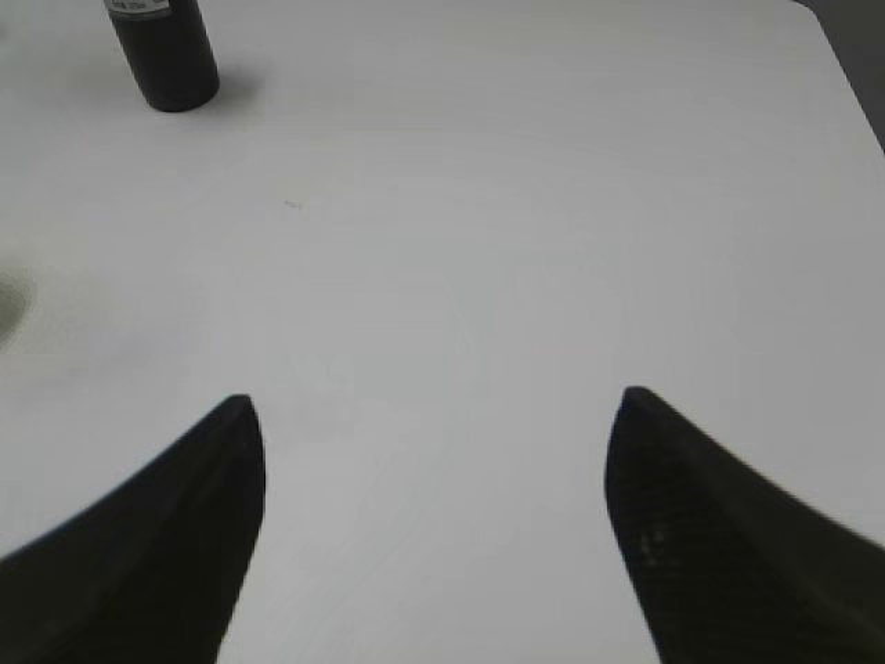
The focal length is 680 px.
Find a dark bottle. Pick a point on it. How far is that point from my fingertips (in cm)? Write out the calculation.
Where the fingertips would meet: pixel (438, 449), depth: about 12.1 cm
Dark bottle: pixel (161, 33), depth: about 45.9 cm
Forward = object depth - fingertip depth = 45.9 - 12.1 = 33.8 cm
Right of the fingertips: about -19.0 cm
Down from the fingertips: about -20.9 cm
Total distance = sqrt(forward^2 + right^2 + down^2) = sqrt(33.8^2 + (-19.0)^2 + (-20.9)^2) = 44.0 cm
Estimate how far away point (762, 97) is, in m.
0.511
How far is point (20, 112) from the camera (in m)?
0.509
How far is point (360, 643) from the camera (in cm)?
28.6
